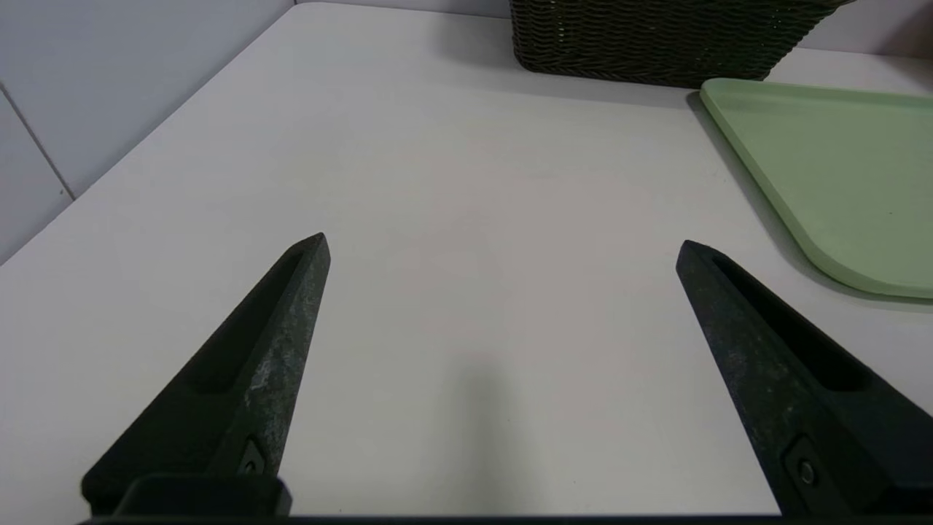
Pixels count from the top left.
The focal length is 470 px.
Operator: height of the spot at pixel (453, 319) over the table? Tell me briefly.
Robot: It's 0.0 cm up.
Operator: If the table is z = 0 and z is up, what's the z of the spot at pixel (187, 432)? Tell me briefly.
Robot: Its height is 11.1 cm.
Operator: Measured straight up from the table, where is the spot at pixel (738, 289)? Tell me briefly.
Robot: It's 10.7 cm up.
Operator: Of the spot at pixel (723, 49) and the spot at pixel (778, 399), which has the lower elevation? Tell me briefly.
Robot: The spot at pixel (723, 49) is lower.
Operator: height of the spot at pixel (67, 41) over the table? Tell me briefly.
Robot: Its height is 6.8 cm.
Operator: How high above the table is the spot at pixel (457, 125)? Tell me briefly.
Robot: Its height is 0.0 cm.
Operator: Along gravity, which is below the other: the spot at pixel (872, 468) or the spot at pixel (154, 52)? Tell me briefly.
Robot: The spot at pixel (154, 52) is lower.
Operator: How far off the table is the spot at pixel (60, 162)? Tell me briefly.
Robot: It's 1.8 cm up.
